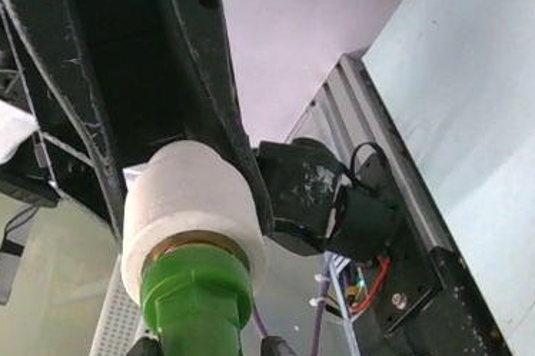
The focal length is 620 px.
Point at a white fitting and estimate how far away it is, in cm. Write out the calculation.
Location: (190, 198)
Opposite edges: (125, 225), (255, 211)
Size in pixels = √((255 − 125)² + (225 − 211)²) = 131 px
True size ≈ 3.4 cm
Depth = focal length × true size ÷ size in pixels = 620 × 3.4 ÷ 131 = 16.1 cm
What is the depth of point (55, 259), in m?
1.433
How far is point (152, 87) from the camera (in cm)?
23.6
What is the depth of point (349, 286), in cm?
61.5
